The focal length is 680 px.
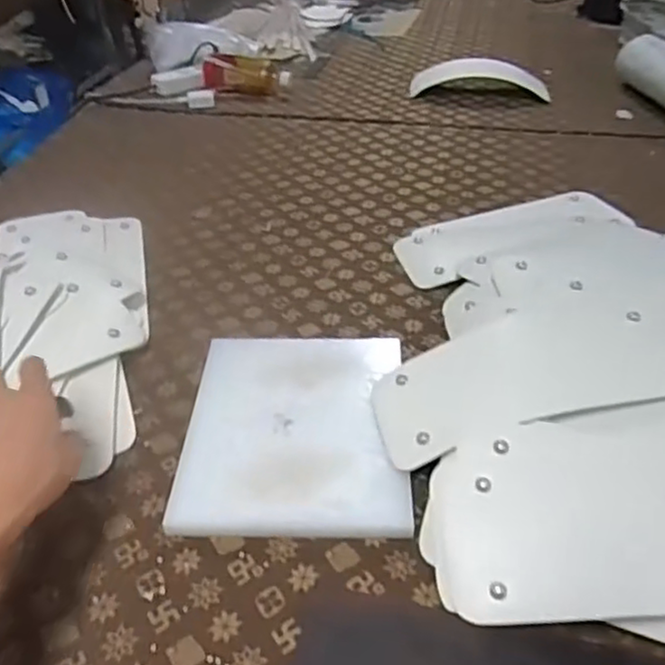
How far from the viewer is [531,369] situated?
600mm

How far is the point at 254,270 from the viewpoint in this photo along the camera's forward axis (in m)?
0.847

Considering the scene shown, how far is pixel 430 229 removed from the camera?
897 millimetres

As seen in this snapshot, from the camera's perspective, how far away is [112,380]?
66.5cm

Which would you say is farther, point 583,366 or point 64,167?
point 64,167

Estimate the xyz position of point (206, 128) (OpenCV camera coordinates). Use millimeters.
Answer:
(-221, -357, 1184)

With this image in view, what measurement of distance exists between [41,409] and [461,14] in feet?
5.184

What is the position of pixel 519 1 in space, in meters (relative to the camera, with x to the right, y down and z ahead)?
(0.490, -0.866, 1.766)

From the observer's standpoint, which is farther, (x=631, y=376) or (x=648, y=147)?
(x=648, y=147)

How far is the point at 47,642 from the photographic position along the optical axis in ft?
1.573

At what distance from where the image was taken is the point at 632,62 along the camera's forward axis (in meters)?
1.267

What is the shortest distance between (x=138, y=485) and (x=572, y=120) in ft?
3.254

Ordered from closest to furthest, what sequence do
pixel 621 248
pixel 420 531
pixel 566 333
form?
pixel 420 531
pixel 566 333
pixel 621 248

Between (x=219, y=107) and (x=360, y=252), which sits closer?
(x=360, y=252)

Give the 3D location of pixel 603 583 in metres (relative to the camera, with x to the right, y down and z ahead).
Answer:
(0.186, 0.172, 0.463)

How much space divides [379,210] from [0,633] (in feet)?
2.219

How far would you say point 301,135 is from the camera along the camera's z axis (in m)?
1.157

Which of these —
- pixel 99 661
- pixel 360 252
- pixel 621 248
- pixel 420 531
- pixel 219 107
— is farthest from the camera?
pixel 219 107

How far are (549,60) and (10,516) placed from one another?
1413 millimetres

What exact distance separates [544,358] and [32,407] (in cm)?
43.0

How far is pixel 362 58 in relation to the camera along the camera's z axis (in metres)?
1.489

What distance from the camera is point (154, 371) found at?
696 mm

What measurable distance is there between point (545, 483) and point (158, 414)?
35.8 cm
